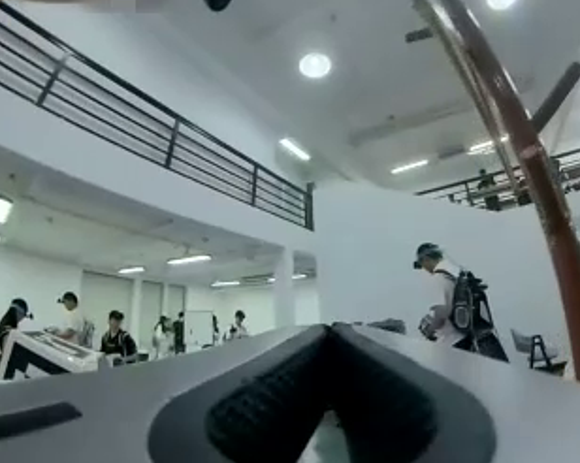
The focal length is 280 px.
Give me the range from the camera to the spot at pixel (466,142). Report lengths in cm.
758.4 cm

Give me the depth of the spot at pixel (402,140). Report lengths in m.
7.763 m

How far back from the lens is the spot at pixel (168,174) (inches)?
133.3 in

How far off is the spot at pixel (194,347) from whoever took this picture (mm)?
7759 mm

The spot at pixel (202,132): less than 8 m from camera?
yes

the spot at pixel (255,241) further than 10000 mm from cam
no

